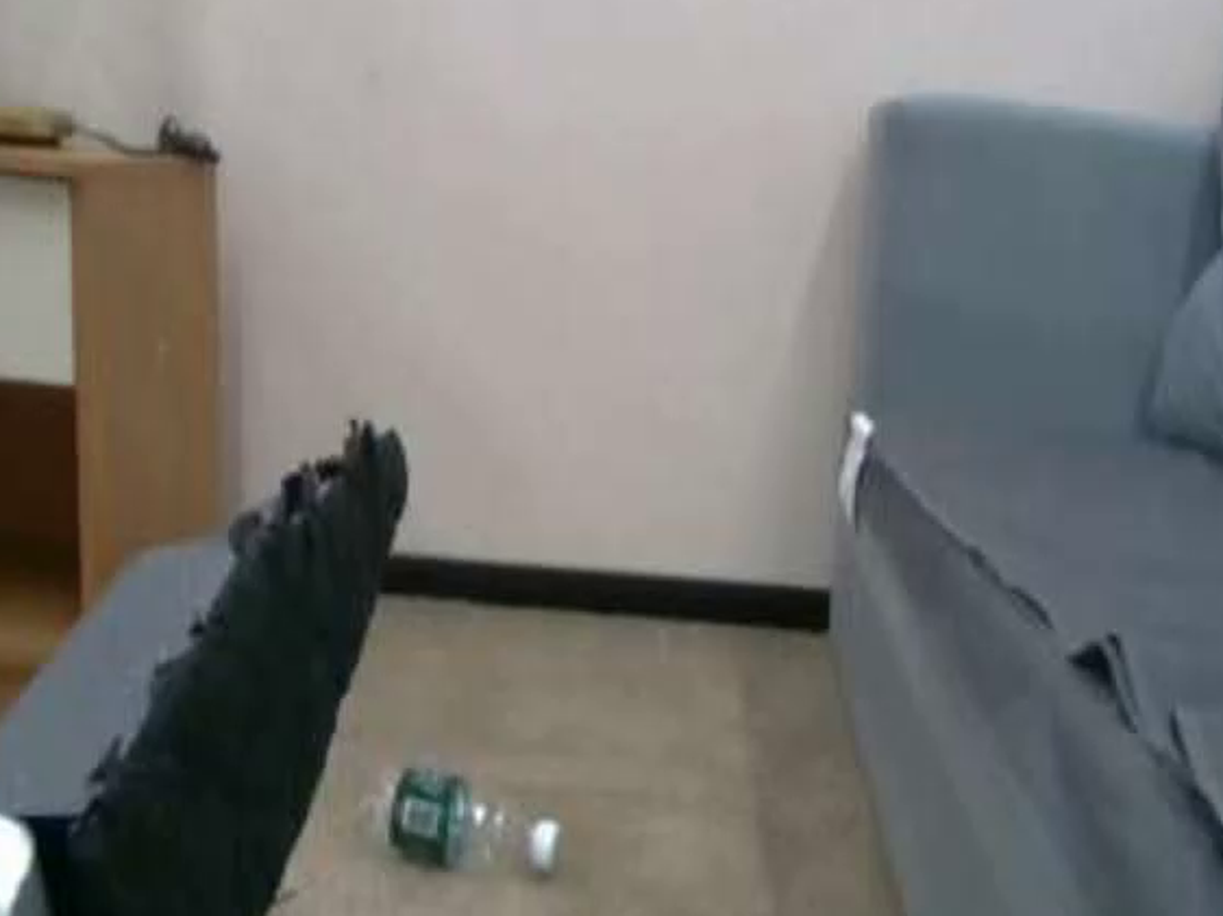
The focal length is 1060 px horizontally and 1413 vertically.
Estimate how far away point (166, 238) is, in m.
1.173
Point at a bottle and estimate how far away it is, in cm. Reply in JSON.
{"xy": [442, 823], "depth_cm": 96.1}
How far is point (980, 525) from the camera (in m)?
0.835
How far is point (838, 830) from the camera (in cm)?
111.5
